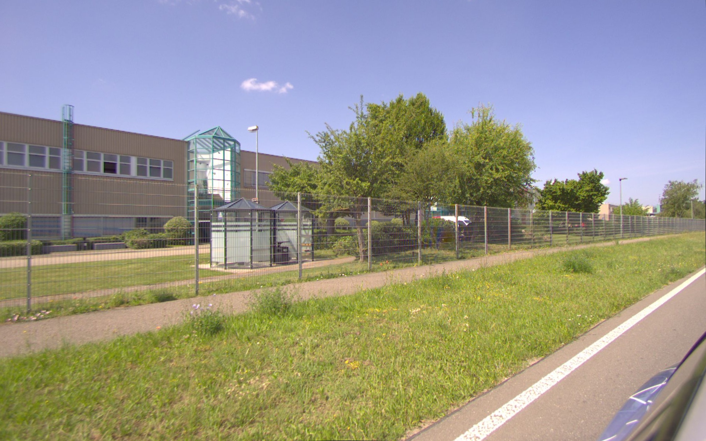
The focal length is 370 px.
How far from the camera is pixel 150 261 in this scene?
611 inches

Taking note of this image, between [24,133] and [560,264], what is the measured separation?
37289mm

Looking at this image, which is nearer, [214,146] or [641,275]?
[641,275]

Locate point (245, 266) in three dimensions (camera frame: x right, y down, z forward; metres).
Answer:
(-4.36, 2.08, 15.53)

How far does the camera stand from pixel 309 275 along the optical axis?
9223 millimetres

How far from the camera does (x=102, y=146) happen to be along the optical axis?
32.5 metres

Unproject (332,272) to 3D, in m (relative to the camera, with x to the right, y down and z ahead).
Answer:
(-0.42, 1.50, 10.20)

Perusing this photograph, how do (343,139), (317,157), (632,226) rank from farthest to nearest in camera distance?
(632,226) → (317,157) → (343,139)

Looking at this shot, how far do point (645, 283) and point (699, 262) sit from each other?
661 cm

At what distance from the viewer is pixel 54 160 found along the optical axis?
30.1 metres

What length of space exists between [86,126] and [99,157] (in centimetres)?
268

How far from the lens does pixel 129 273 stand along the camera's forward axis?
13.0m

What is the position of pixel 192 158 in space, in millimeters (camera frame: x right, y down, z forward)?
(-15844, -5651, 37049)

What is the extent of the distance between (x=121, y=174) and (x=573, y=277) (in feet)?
119

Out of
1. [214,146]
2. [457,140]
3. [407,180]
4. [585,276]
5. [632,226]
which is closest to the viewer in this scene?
[585,276]

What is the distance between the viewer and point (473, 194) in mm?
18968

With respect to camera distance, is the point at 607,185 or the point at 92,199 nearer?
the point at 92,199

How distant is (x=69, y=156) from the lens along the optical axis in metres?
30.6

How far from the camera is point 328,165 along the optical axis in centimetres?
1276

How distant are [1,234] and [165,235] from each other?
36.2ft

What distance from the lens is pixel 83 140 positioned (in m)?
31.5

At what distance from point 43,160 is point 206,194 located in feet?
49.0

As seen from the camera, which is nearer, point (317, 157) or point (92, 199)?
point (317, 157)
